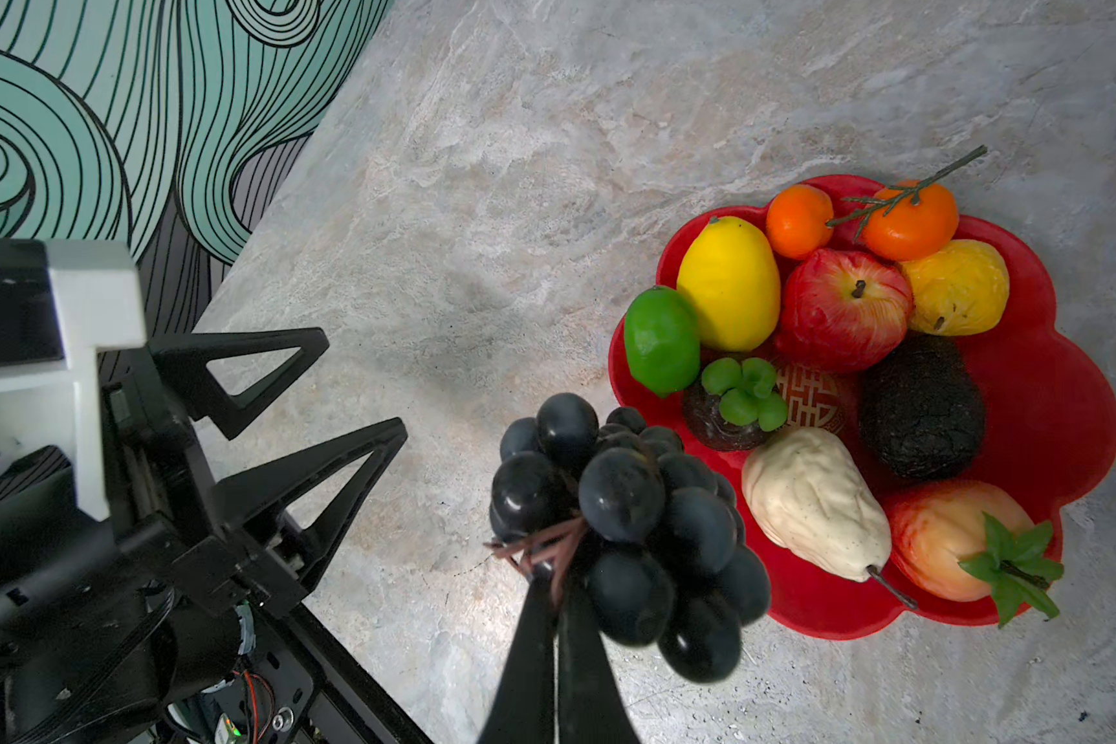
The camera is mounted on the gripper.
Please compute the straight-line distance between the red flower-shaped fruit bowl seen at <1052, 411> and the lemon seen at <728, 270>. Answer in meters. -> 0.180
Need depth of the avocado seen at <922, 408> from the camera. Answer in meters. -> 0.237
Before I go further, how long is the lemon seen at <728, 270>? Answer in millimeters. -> 77
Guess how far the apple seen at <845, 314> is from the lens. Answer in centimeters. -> 24.6
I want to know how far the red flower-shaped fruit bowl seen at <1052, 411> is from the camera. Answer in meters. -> 0.232
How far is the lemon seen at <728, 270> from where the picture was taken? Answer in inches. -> 10.3
